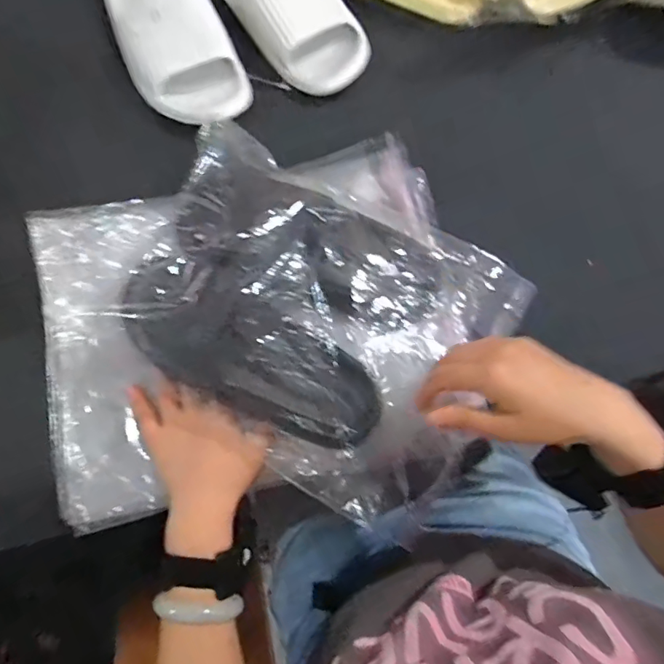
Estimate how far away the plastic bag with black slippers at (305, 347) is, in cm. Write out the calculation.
Opposite edges: (129, 275), (467, 448)
Actual size ≈ 34.8 cm
Size in pixels = √((467 − 129)² + (448 − 275)²) = 380 px
Focal length ≈ 490 px
Depth = focal length × actual size ÷ size in pixels = 490 × 34.8 ÷ 380 = 44.9 cm
